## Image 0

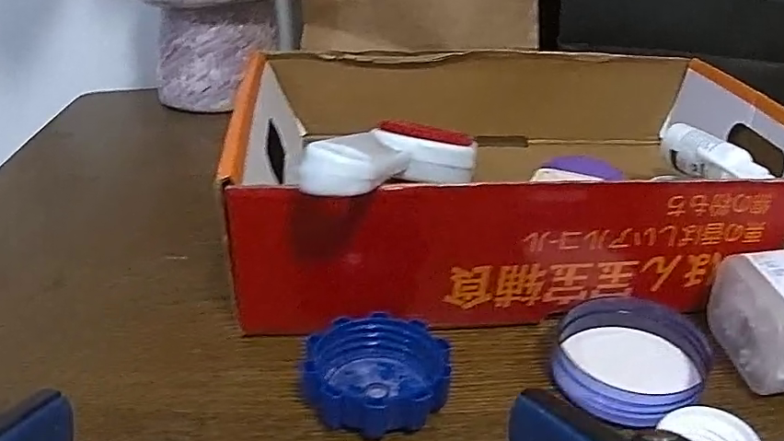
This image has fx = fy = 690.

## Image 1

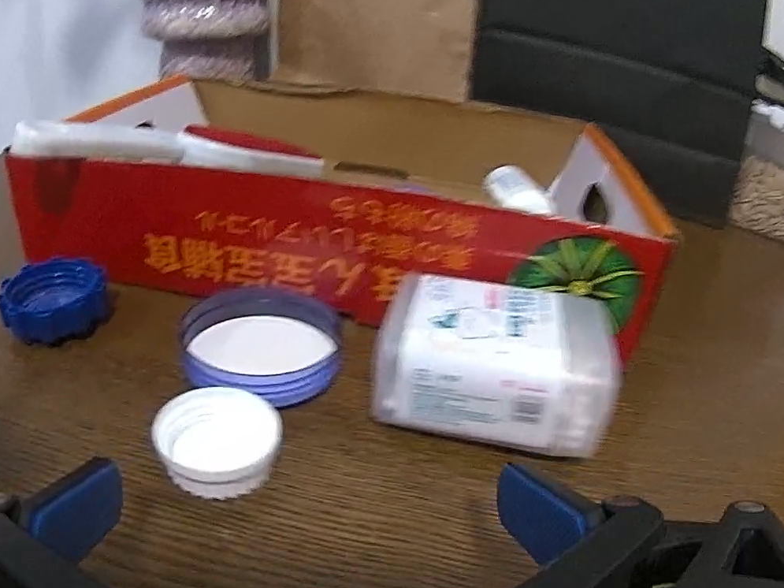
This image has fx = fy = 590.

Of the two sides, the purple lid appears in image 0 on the right.
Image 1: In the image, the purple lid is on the left.
